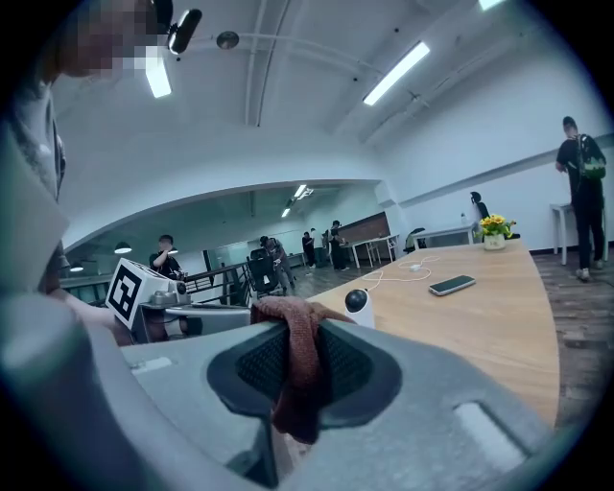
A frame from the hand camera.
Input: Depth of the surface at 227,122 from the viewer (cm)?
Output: roughly 190 cm
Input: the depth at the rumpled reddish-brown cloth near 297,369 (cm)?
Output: roughly 8 cm
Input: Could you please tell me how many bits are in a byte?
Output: Eight bits
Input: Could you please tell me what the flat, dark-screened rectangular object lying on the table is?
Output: It looks like a smartphone.
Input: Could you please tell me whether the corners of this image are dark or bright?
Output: The corners are dark, with a rounded black border like that of a fisheye lens.
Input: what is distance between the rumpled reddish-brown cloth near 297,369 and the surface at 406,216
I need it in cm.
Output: roughly 387 cm
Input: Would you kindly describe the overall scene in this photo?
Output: This is a wide, fisheye-style view of a large indoor room with pale walls, ceiling lights and several people standing or working around it. A gripper holding something soft and brownish fills the foreground. Beside it is a light wooden table with a few items on it, including yellow flowers in a pot.
